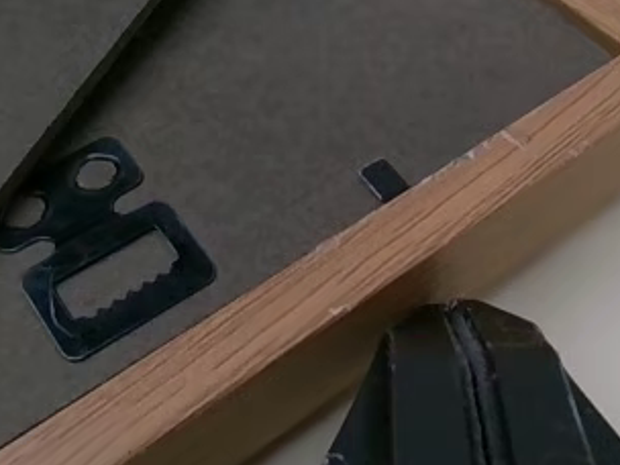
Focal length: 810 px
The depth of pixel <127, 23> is twelve centimetres.
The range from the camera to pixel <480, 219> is nine centimetres.
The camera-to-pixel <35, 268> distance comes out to ten centimetres.
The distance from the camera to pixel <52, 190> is eleven centimetres.
